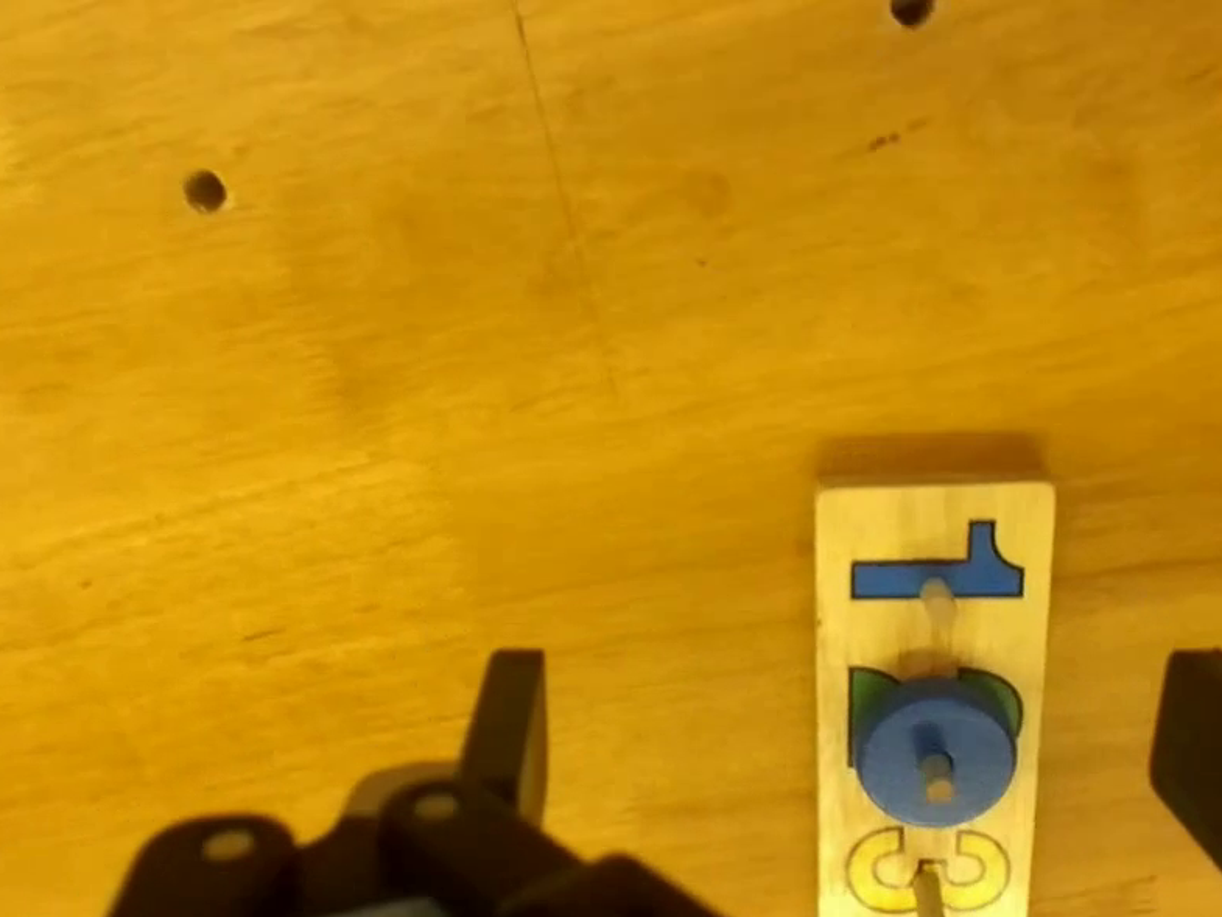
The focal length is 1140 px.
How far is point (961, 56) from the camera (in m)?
0.24
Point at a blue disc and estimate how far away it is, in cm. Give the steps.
Location: (939, 737)
Edge pixels: (876, 805), (987, 709)
Size in pixels = √((987 - 876)² + (805 - 709)²) = 147 px
Actual size ≈ 3.7 cm
Depth = focal length × actual size / size in pixels = 1140 × 3.7 / 147 = 28.7 cm
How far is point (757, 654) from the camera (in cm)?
29.1
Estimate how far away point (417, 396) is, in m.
0.28
